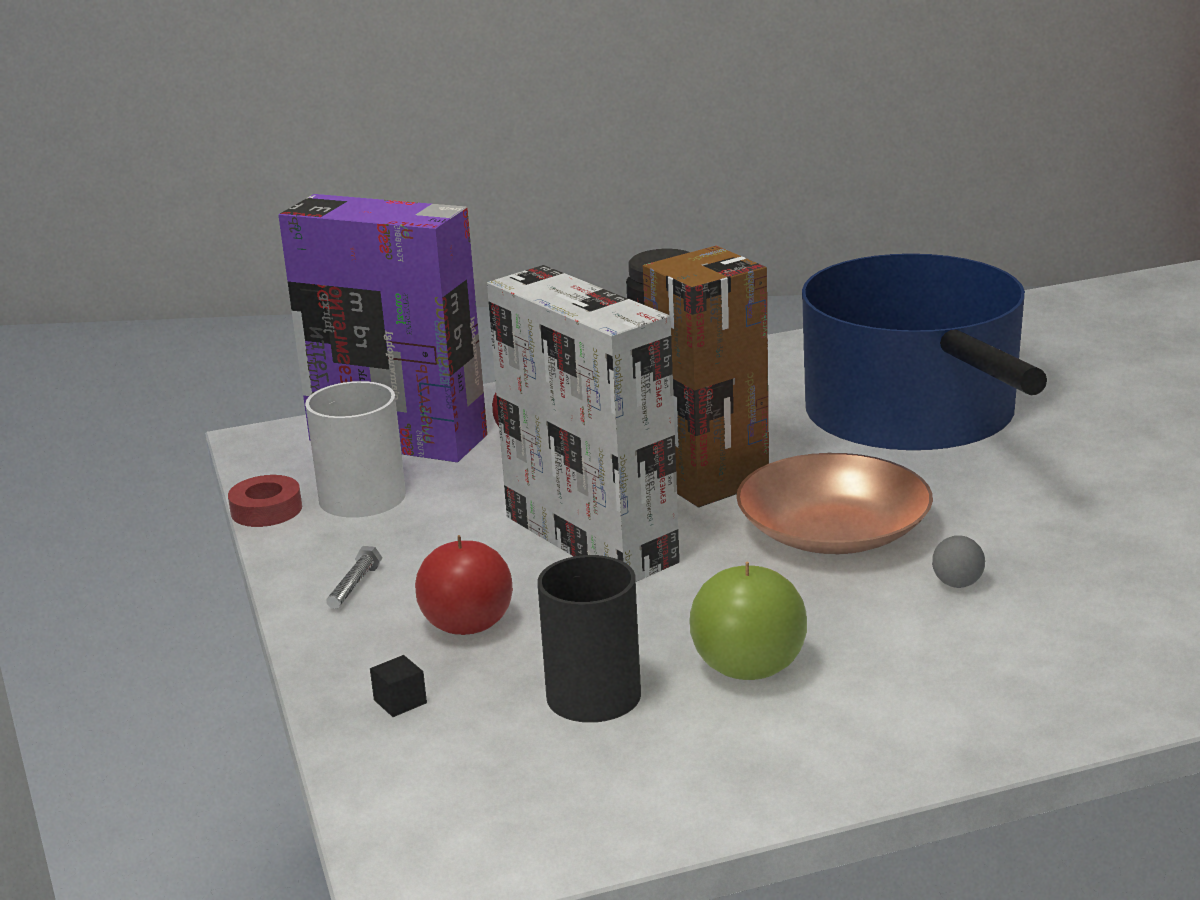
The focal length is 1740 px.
Operator: Tell me if the point at (966, 376) is beyond 2m from the camera.
Robot: no
Operator: Tell me if the point at (247, 472) is beyond 0.9m from the camera.
Robot: yes
Operator: Tell me if the bolt @ (355, 574) is beyond 0.6m from the camera.
Robot: yes
